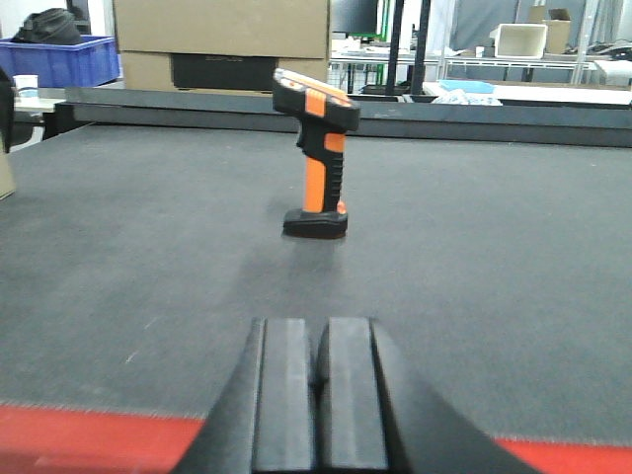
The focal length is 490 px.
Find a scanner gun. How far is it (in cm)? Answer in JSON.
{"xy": [316, 154], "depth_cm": 51.6}
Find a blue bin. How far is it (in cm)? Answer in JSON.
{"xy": [58, 58], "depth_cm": 176.8}
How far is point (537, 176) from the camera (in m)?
0.850
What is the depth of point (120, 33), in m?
1.027
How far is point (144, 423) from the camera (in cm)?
30.0
